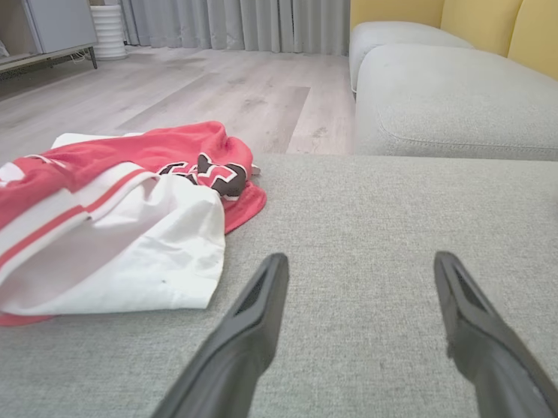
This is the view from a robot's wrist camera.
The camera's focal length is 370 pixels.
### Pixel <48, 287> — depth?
Somewhere near 19.4 centimetres.

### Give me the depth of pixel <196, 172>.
Looks like 29.4 centimetres.

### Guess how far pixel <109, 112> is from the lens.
Depth: 189.3 centimetres.

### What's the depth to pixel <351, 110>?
It's roughly 187.1 centimetres from the lens.

